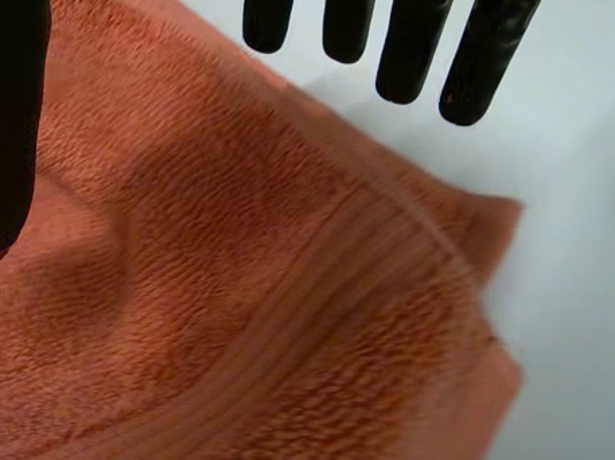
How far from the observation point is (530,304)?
0.17 meters

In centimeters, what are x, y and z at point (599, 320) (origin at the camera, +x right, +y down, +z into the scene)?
(9.0, 2.8, 17.4)

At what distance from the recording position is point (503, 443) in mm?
141

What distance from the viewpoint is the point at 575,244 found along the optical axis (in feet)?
0.64

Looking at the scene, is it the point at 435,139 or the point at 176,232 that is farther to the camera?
the point at 435,139

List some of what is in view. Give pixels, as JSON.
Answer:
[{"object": "towel", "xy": [168, 358]}]

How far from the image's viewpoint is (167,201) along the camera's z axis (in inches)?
6.47

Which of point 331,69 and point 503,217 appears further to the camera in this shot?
point 331,69

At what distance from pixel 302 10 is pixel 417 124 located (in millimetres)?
94

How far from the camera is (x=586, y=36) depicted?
310mm

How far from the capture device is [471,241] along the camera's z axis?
0.18 metres

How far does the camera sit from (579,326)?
0.560 ft

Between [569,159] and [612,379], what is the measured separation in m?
0.10

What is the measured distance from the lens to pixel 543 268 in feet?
0.60

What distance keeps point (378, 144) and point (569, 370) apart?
97 millimetres

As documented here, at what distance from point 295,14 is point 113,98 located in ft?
0.38

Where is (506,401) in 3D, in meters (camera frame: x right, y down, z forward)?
(0.052, 0.045, 0.148)

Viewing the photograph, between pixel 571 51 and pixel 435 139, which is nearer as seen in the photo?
pixel 435 139
